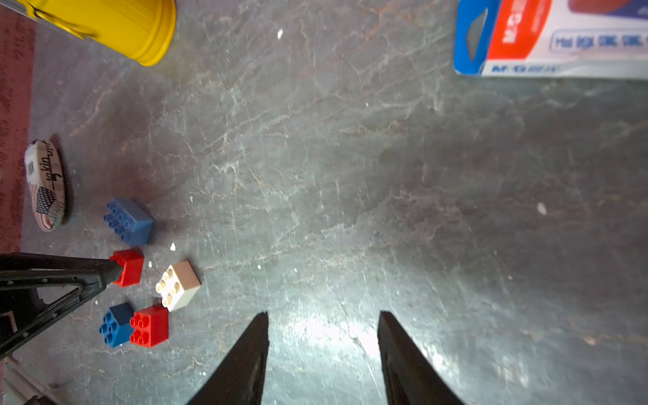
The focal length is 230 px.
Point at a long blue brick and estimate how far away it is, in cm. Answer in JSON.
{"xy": [127, 221], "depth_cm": 26.6}
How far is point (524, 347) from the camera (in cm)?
12.7
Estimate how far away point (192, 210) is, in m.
0.25
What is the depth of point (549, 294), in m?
0.12
